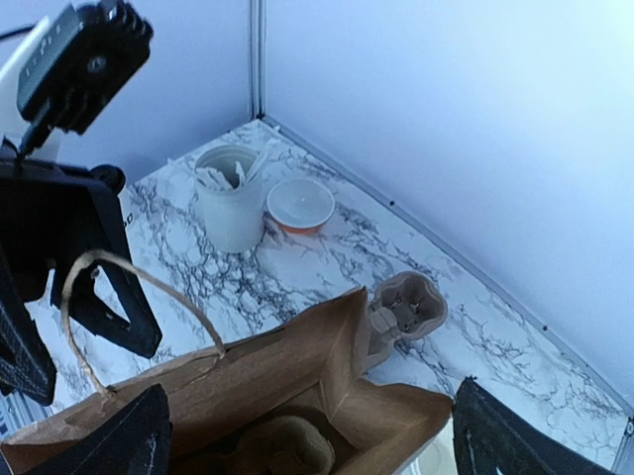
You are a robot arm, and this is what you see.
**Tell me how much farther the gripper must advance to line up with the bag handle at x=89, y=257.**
5.3 centimetres.

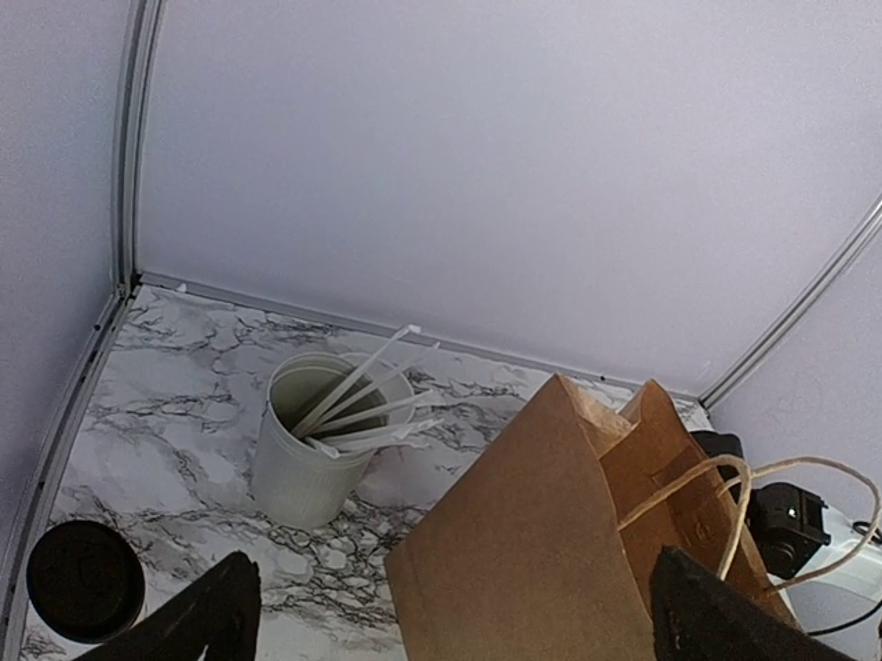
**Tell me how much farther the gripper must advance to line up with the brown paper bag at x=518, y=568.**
10.9 centimetres.

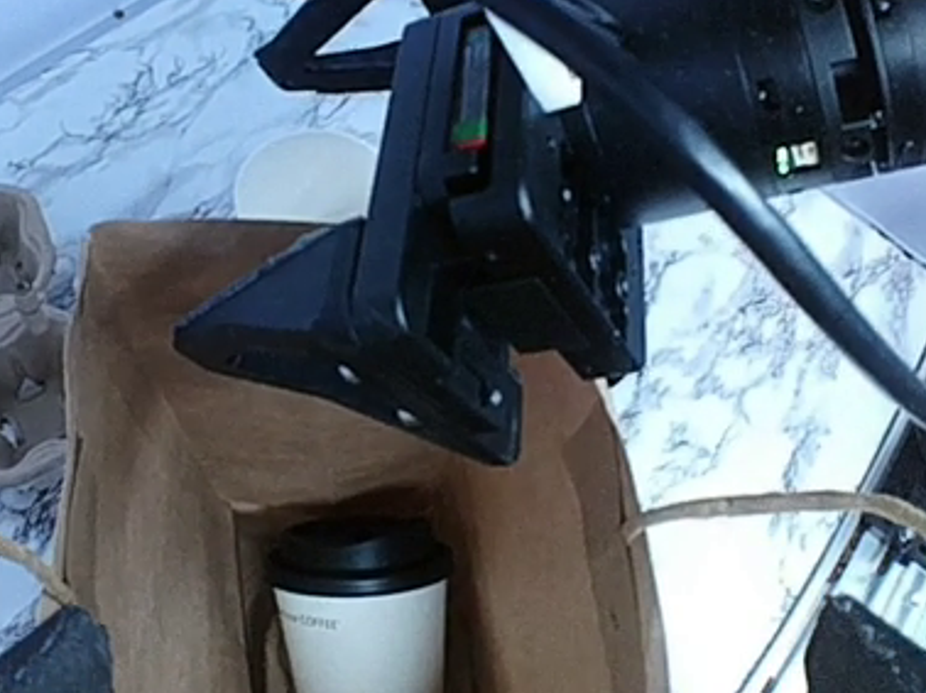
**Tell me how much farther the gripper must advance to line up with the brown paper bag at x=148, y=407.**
15.2 centimetres.

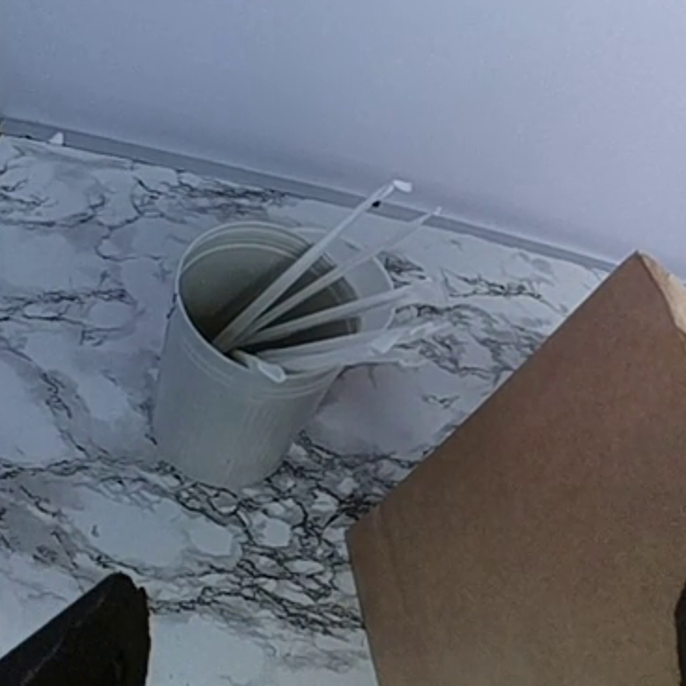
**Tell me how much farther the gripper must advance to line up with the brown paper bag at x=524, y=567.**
10.6 centimetres.

